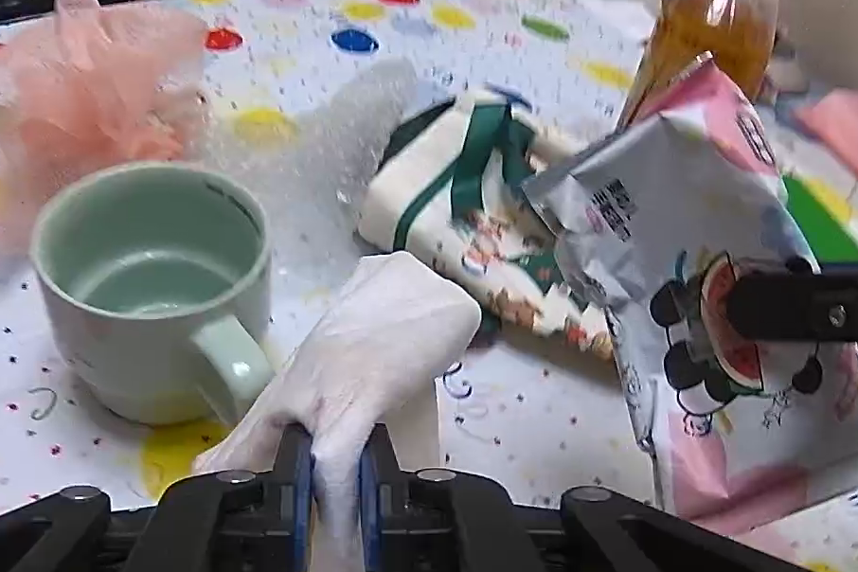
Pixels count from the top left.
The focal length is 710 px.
1. Determine the physical width of the green mug. Report lengths in cm.
It measures about 7.6 cm.
2. i need the depth for the green mug
Report lengths in cm.
Its depth is about 29.2 cm.
3. Between the white cloth at (395, 327) and the green mug at (152, 259), what's the distance? Report lengths in cm.
Straight line: 16.3 cm.
4. Need depth of the white cloth at (395, 327) from the camera. Report lengths in cm.
It's roughly 15.6 cm from the lens.
